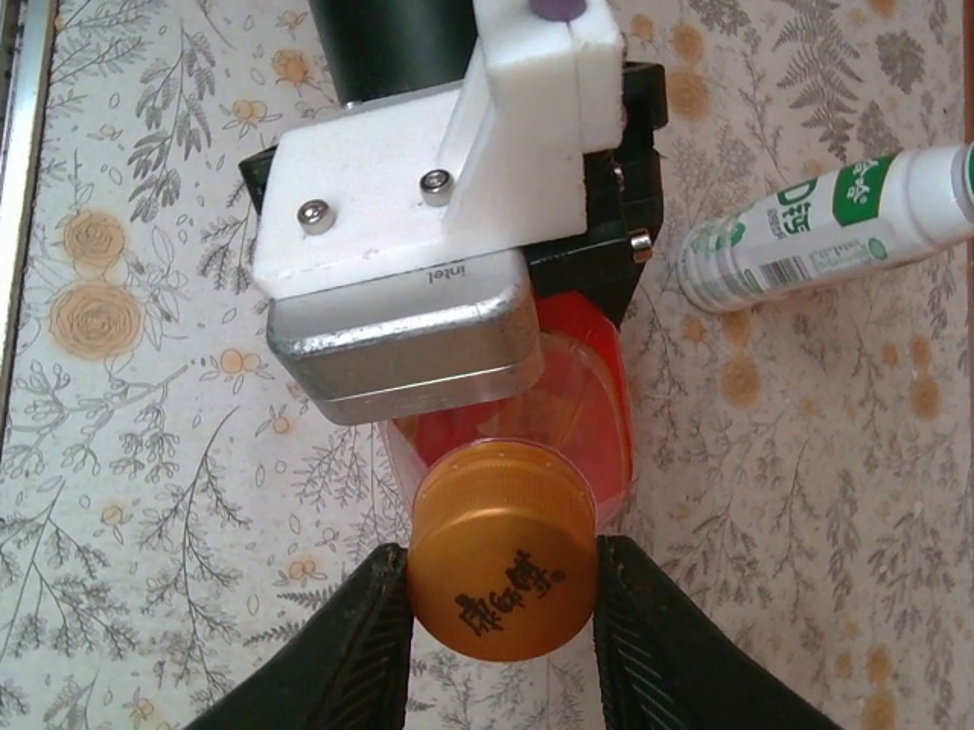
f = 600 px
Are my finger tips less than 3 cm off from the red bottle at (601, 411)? no
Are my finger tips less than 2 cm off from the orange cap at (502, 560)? yes
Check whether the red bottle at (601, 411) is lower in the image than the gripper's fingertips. no
